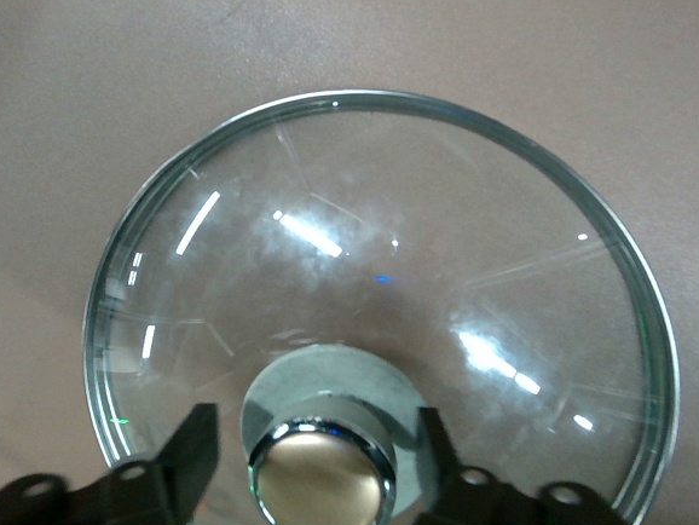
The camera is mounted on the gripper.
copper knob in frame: Yes.
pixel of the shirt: No shirt visible.
